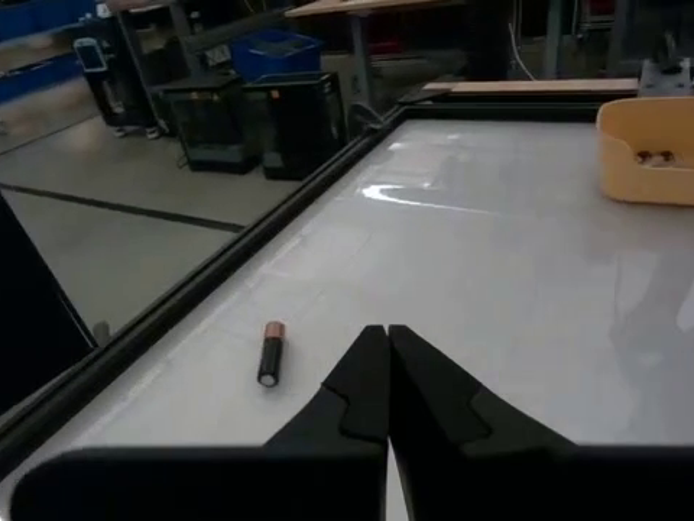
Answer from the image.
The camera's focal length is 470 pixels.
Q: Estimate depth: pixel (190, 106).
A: 112.1 inches
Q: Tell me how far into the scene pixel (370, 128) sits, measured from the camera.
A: 24.1 inches
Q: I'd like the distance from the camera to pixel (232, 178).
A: 109.9 inches
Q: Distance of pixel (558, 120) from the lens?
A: 22.7 inches
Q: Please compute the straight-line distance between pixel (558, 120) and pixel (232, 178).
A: 95.7 inches
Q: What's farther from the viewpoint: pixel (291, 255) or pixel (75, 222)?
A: Pixel (75, 222)
